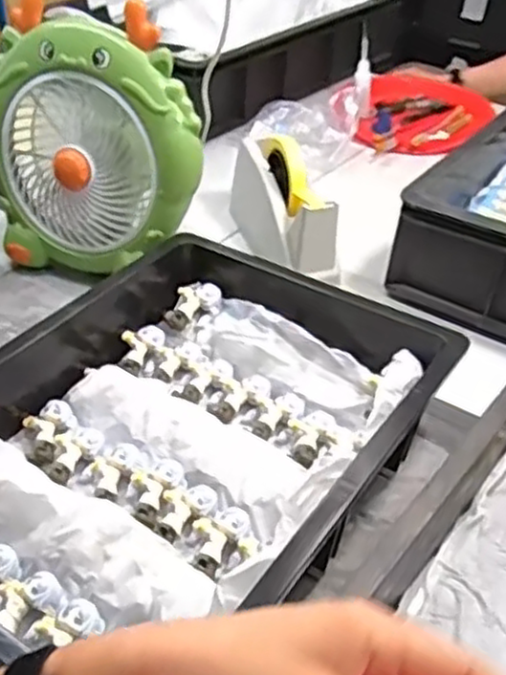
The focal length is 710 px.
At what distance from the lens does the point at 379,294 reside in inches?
32.33

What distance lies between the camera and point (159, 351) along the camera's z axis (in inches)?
26.31

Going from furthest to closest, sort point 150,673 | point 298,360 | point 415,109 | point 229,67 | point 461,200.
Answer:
point 415,109 → point 229,67 → point 461,200 → point 298,360 → point 150,673

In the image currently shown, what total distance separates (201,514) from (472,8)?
230.7cm

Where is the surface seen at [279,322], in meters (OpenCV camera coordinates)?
(0.023, -0.012, 0.663)

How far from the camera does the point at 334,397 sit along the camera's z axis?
637 millimetres

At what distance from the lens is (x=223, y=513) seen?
20.53 inches

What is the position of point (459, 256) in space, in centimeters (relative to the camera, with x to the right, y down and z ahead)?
(20.5, -7.8, 75.4)

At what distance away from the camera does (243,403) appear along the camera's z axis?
630 millimetres

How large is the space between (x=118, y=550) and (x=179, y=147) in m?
0.394

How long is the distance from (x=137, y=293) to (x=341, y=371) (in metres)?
0.218

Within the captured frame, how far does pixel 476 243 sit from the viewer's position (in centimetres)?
74.0

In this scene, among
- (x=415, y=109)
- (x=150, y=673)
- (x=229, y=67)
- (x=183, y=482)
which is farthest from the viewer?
(x=415, y=109)

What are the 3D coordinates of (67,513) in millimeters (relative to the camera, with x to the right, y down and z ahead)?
(-133, 127, 489)

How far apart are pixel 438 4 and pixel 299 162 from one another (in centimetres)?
190.7

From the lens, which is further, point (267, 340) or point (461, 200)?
point (461, 200)

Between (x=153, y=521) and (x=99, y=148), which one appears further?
(x=99, y=148)

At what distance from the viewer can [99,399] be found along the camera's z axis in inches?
24.21

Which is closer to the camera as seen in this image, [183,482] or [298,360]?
[183,482]

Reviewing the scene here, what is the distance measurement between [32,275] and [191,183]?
23.0 cm

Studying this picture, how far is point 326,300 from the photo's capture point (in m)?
0.727

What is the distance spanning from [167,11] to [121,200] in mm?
741

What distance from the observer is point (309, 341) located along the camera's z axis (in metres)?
0.658
